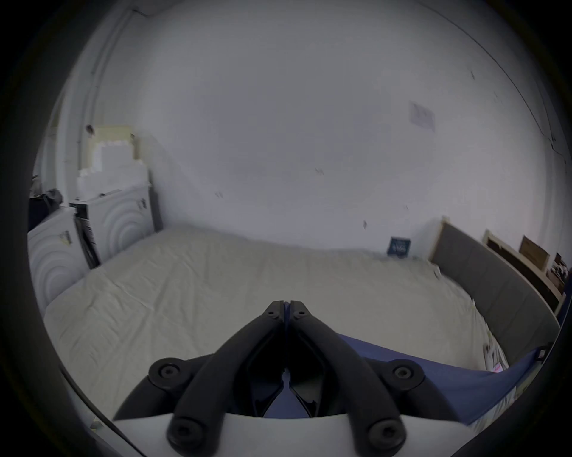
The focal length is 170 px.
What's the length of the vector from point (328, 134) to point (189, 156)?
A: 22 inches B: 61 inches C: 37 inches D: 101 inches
C
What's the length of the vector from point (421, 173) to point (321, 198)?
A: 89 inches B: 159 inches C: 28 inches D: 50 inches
C
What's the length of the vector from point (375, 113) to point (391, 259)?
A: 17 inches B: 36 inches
B
